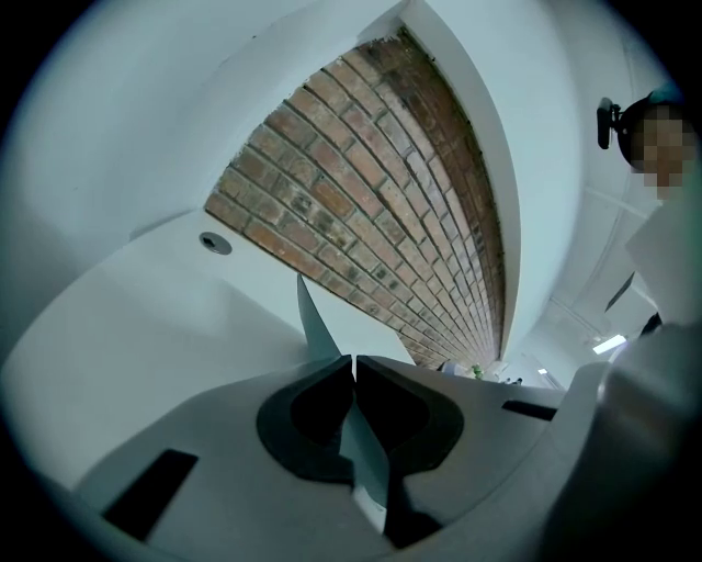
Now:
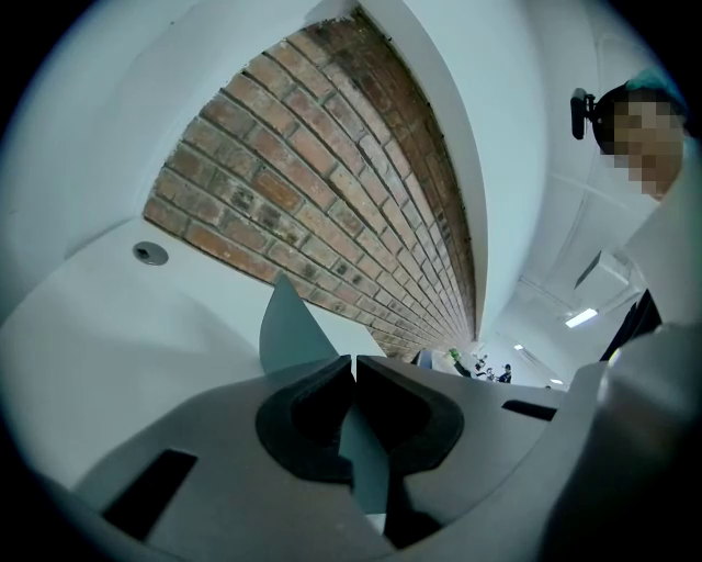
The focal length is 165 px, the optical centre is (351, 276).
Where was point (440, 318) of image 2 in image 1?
[467, 332]
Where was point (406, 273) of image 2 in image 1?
[439, 283]
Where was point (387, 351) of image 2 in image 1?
[413, 359]
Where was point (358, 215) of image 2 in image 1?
[401, 225]
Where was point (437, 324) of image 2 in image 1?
[463, 337]
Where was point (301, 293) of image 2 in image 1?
[340, 293]
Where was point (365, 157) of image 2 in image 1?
[411, 172]
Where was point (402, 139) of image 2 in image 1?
[444, 156]
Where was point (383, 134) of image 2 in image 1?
[428, 151]
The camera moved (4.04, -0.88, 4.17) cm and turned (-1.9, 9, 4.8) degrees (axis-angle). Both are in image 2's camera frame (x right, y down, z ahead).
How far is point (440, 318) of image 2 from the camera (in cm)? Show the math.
In image 1: (467, 332)
Lens distortion: too large to triangulate
Depth by eye ≈ 123.1 cm
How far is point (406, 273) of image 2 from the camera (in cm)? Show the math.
In image 1: (439, 283)
Lens distortion: small
Corrected for the turn = (439, 283) rotated by (1.9, -9, -4.8) degrees = (408, 271)
Shift in x = 408 - 406 = 2 px, too small to triangulate
Depth by eye ≈ 69.0 cm
